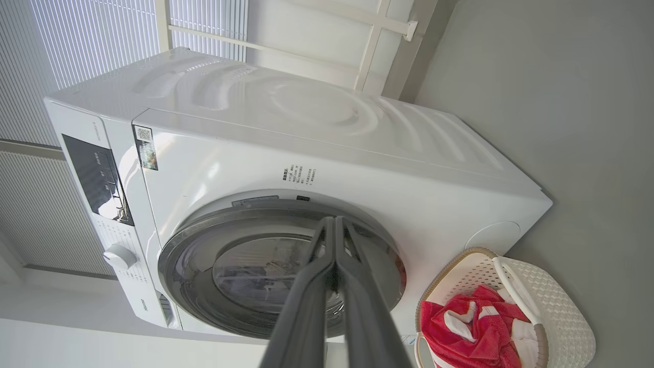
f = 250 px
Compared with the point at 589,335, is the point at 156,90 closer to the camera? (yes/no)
no
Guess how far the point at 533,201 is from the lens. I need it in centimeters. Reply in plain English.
The depth at the point at 533,201 is 44.0 centimeters.
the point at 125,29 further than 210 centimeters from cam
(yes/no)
no
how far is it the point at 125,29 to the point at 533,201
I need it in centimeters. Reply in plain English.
The Euclidean distance from the point at 125,29 to the point at 533,201 measures 157.6 centimeters.
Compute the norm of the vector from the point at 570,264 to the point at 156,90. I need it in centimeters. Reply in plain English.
Between the point at 570,264 and the point at 156,90, the distance is 78.2 centimeters.
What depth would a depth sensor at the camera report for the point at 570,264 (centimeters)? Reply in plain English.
The point at 570,264 appears at a camera distance of 41.2 centimeters.
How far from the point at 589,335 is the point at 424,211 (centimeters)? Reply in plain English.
The estimated distance from the point at 589,335 to the point at 424,211 is 28.7 centimeters.
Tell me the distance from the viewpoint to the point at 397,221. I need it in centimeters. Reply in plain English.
The camera is separated from the point at 397,221 by 45.8 centimeters.
